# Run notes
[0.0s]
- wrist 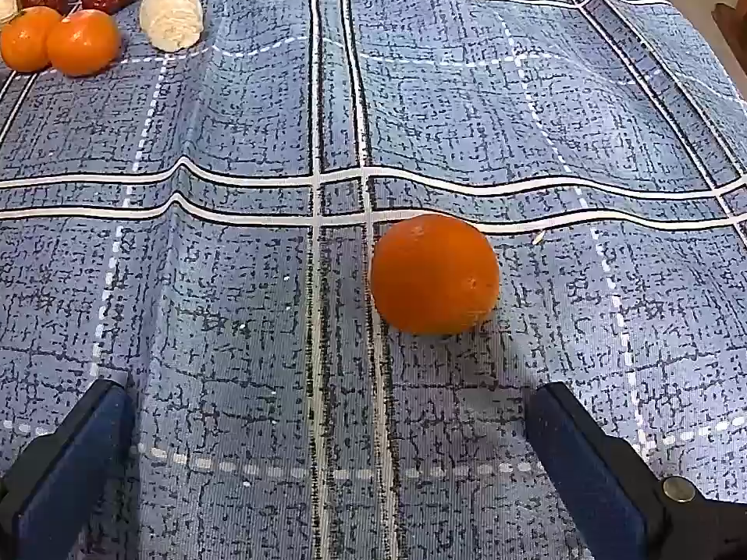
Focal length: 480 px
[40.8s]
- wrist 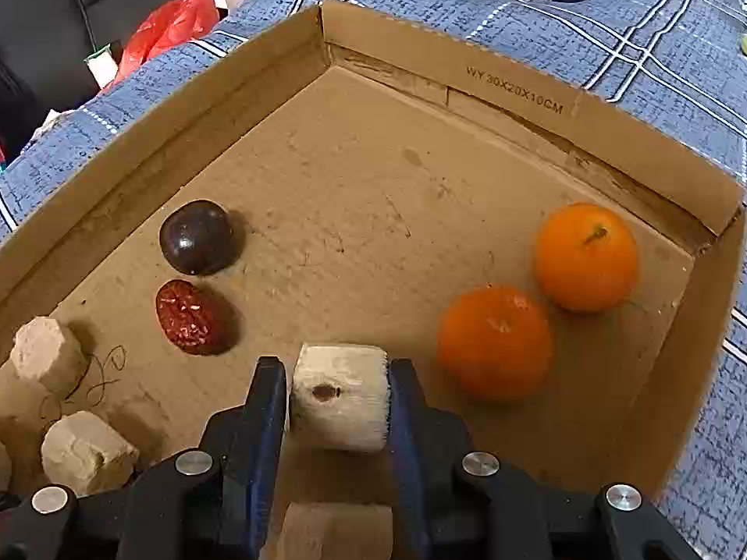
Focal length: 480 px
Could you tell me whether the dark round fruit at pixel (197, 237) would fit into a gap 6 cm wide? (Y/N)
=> Y.
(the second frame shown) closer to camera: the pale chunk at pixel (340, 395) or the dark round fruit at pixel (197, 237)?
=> pale chunk
